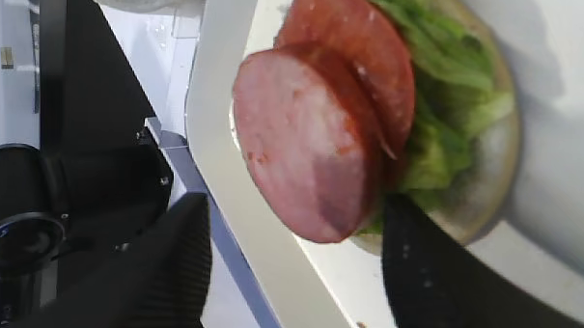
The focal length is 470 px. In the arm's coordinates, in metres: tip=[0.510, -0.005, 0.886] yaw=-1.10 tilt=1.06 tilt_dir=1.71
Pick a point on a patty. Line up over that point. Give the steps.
Patty: at (310, 138)
Where the gripper would land: (342, 219)
Gap right in the picture ≈ -0.008 m
Gap up in the picture ≈ 0.021 m
Picture right, in the arm's axes = (cos(yaw), sin(yaw)) = (cos(-1.10), sin(-1.10)) = (0.454, -0.891)
Picture up, in the arm's axes = (-sin(yaw), cos(yaw)) = (0.891, 0.454)
Move = gap right · picture right + gap up · picture up = -0.008 · (0.454, -0.891) + 0.021 · (0.891, 0.454) = (0.015, 0.017) m
Target = tip + move = (0.510, -0.005) + (0.015, 0.017) = (0.525, 0.012) m
Length of the move = √(0.015² + 0.017²) = 0.023 m
Already lined up (within 0.02 m)? 0.023 ≥ 0.02, so no
